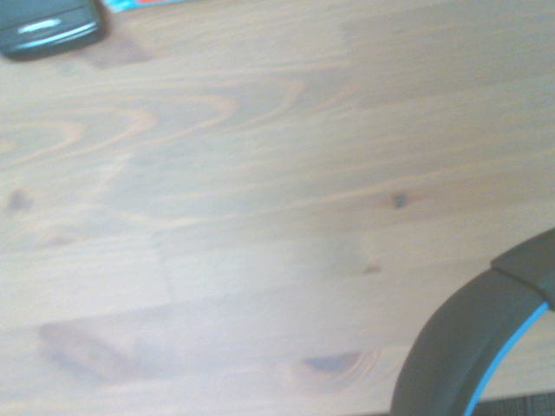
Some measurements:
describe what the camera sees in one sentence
A pale wood-grain surface with a curved dark band with a blue edge at the lower right, and part of a glossy black object at the top left next to a sliver of something blue and red.
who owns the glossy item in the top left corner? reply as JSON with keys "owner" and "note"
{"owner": null, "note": "can't tell who owns it from a photo"}
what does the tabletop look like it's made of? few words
wood, or a wood-look finish
How far is the dark phone at pixel <48, 25> from where the picture was taken? Report lengths in inches. Return JSON.
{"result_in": 10.8}
